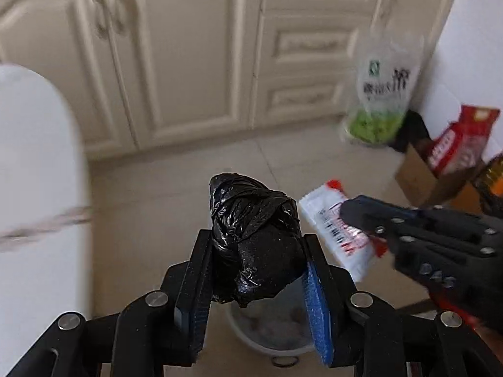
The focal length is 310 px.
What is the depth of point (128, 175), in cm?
105.7
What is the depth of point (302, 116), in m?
1.09
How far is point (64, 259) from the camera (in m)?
0.16
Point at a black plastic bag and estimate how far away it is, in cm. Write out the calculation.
Location: (258, 246)
Edge pixels: (213, 240), (301, 237)
Span in the image = sqrt((301 - 213)**2 + (240 - 237)**2) = 88 px
Real span ~ 3.4 cm
Depth = focal length * real span / span in the image = 310 * 3.4 / 88 = 12.0 cm
